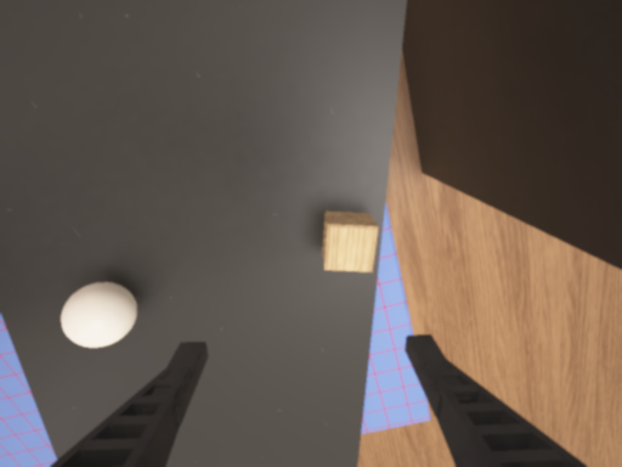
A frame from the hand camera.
need the TCP aimed at the point at (314, 369), camera frame up or down?
Answer: To point right at the point at (314, 369), the image-frame shift for the gripper is down.
Which way, and how far, should the hand shift sideways to be centered on the cube?
Answer: For the fingers to line up with the cube, the hand should shift 2.7 cm right.
how far forward along the gripper's pointing direction is the cube relative to the finger tips
Answer: The cube lies ahead of the gripper tips, along the gripper axis, by 8.2 cm.
Relative to the claw's center line in the wrist camera, how far up or down is the cube?
Answer: Viewed through the wrist-mounted camera, the cube is displaced vertically from the gripper's boresight by 0.8 cm up.
In the photo, does the ball appear to the left of the hand? Yes or no?
Answer: yes
how far ahead along the gripper direction is the ball
Answer: Moving straight along its axis, the tool tip reaches the level of the ball after 8.0 cm.
How far off are the gripper fingertips from the point at (328, 423)?
Answer: From the fingertips, the distance to the point at (328, 423) comes to 21.4 cm.
